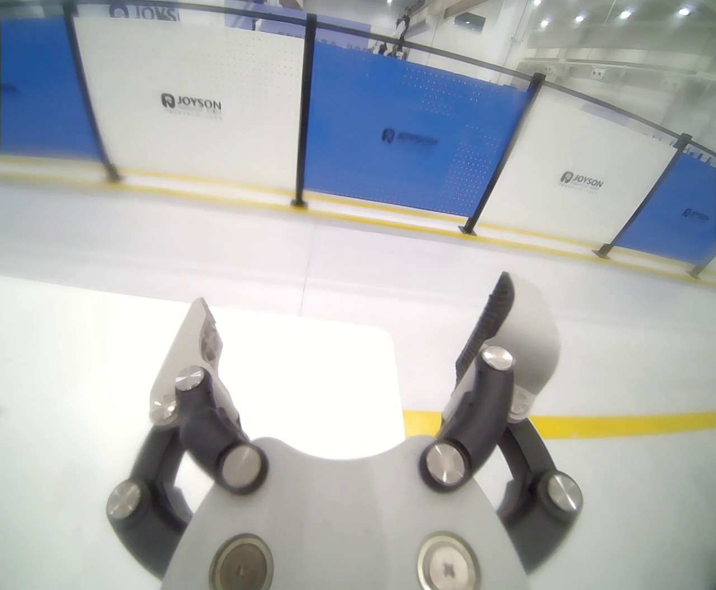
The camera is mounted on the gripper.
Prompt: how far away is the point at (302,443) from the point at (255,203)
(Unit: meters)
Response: 1.96

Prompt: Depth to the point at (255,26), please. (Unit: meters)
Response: 1.46

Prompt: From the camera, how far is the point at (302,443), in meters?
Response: 0.33

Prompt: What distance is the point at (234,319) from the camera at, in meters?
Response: 0.46

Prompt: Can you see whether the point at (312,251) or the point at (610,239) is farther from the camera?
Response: point at (610,239)

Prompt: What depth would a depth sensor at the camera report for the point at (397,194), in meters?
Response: 2.12

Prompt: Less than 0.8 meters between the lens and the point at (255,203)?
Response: No

